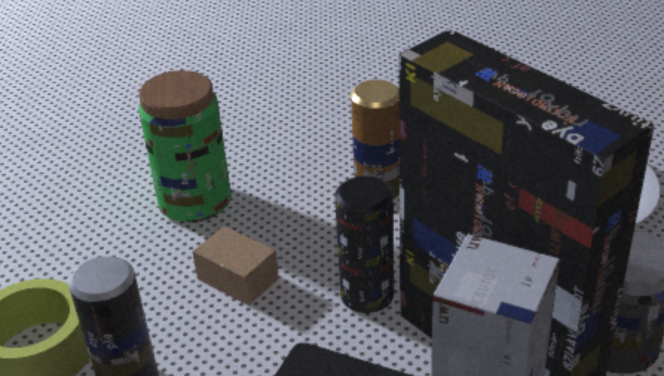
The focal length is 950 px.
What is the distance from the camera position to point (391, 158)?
1.02 metres

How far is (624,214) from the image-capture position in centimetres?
68.4

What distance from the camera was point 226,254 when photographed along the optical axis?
0.94m

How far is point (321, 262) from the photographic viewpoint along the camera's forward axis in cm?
98.6

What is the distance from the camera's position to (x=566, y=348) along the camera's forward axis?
74.1 centimetres

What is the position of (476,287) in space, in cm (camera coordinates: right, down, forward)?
(10.1, 7.0, 65.9)

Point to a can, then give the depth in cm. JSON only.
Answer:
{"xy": [115, 327], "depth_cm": 79.2}

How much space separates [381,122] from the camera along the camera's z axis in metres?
0.99

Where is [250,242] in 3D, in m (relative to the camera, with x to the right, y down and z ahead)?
(-0.081, 0.055, 0.955)

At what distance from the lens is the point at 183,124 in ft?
3.16

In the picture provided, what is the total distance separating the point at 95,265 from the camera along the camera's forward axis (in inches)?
31.44
